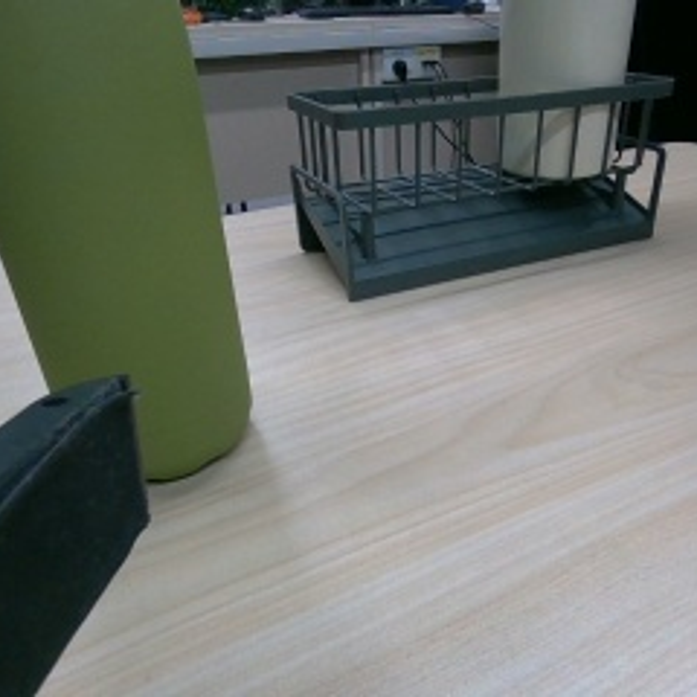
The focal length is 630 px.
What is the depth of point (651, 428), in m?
0.253
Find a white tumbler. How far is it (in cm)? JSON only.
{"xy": [567, 36], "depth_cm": 36.1}
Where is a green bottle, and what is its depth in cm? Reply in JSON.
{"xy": [65, 74], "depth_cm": 16.2}
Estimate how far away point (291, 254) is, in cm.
43.7
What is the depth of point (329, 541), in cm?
20.4
